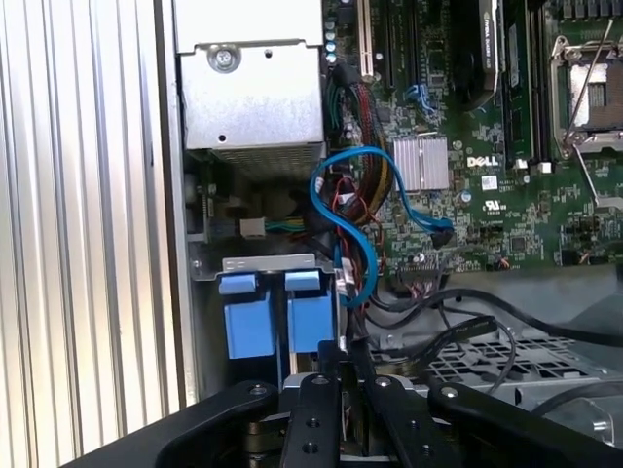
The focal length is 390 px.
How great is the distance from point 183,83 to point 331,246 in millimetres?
147

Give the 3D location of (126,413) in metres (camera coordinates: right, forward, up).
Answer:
(-0.160, 0.331, -0.151)

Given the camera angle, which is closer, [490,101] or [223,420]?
[223,420]

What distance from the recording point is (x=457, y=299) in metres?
0.34

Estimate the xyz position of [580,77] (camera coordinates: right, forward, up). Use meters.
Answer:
(0.229, 0.323, 0.137)

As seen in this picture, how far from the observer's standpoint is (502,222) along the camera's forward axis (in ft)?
1.07

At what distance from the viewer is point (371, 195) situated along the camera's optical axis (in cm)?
26.3

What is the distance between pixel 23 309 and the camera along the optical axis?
12.86 inches

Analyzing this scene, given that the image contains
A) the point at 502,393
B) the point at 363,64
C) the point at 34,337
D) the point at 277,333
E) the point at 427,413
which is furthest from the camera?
the point at 34,337

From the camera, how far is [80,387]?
329 mm

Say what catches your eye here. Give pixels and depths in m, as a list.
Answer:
- motherboard [466, 214]: 0.324 m

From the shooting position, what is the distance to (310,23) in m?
0.17

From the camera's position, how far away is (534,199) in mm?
327

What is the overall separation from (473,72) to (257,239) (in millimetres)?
187

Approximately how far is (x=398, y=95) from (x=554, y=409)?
0.25 meters

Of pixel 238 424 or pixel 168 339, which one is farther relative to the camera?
pixel 168 339

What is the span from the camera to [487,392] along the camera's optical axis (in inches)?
9.64

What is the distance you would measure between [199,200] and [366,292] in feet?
0.35
